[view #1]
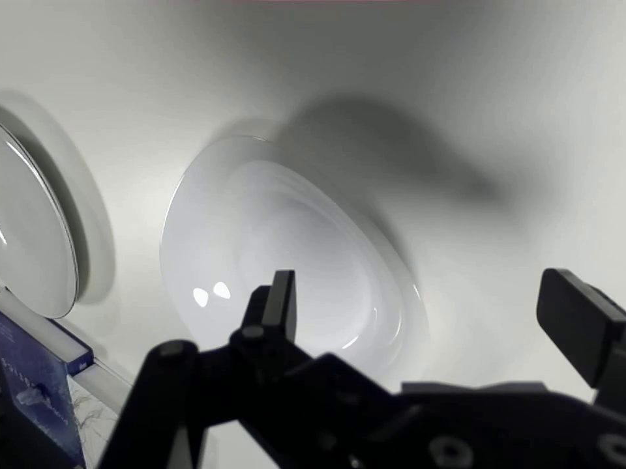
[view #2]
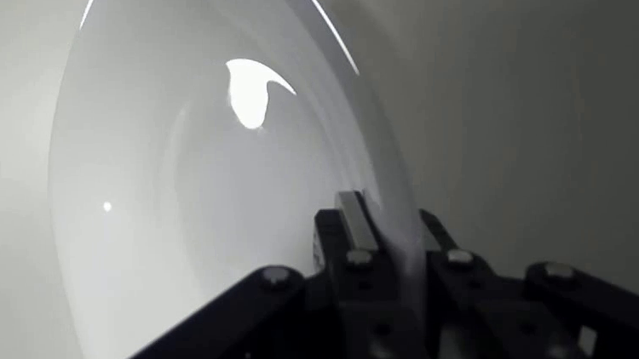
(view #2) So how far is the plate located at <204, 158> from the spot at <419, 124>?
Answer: That's roughly 9.3cm.
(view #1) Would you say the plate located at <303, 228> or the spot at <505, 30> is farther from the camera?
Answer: The plate located at <303, 228> is further.
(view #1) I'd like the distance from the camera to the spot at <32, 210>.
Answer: Somewhere near 51.0cm.
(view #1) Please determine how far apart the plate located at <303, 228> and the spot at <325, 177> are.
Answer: Approximately 4.2cm.
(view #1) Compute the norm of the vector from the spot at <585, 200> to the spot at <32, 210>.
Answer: 51.0cm or so.
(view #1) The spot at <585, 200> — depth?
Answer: Depth: 22.0cm.
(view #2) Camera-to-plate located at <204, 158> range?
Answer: I'd estimate 25.4cm.
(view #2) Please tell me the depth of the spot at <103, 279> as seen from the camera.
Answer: Estimated at 28.1cm.
